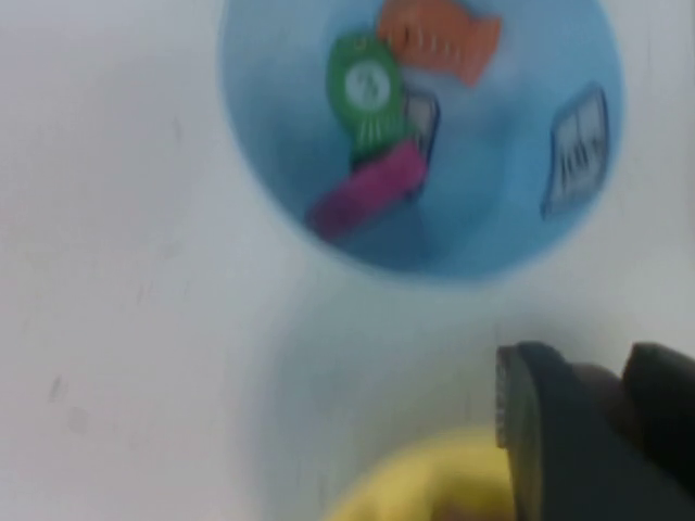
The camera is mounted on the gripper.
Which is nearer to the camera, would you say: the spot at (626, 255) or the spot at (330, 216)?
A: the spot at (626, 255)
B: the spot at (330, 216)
B: the spot at (330, 216)

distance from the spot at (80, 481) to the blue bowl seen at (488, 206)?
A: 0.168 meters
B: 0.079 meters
A: 0.168 meters

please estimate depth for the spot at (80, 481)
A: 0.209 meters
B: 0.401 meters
A: 0.209 meters

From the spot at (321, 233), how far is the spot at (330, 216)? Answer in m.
0.007 meters

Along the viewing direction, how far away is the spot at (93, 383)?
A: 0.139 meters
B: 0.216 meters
B: 0.216 meters

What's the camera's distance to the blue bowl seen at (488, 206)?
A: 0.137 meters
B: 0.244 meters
B: 0.244 meters

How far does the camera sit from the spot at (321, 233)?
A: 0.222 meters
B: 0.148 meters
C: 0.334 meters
A: 0.222 meters

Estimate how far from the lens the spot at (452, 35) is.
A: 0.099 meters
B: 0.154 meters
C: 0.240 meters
C: 0.240 meters

